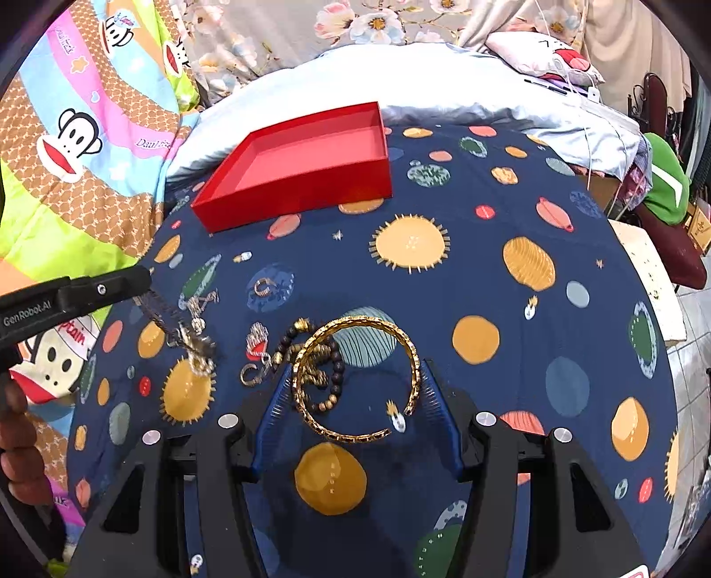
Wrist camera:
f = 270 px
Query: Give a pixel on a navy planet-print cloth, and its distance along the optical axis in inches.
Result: column 489, row 267, 8.2 in
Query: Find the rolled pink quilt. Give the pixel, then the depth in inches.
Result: I don't see the rolled pink quilt anywhere in the frame.
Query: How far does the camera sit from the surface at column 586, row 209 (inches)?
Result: around 8.9 in
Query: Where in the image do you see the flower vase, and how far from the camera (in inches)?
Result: I can't find the flower vase in this picture.
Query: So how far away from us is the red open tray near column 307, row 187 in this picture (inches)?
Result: around 10.5 in
